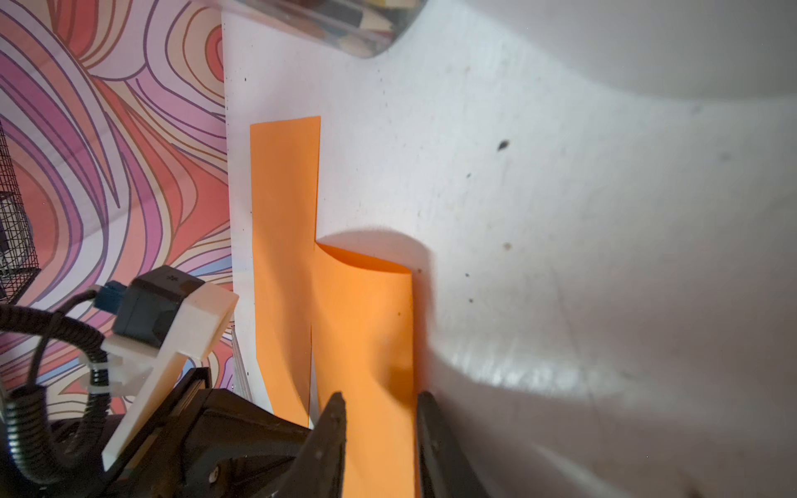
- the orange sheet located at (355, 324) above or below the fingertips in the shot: above
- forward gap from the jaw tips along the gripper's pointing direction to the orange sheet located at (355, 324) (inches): 1.5
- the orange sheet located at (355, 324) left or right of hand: left
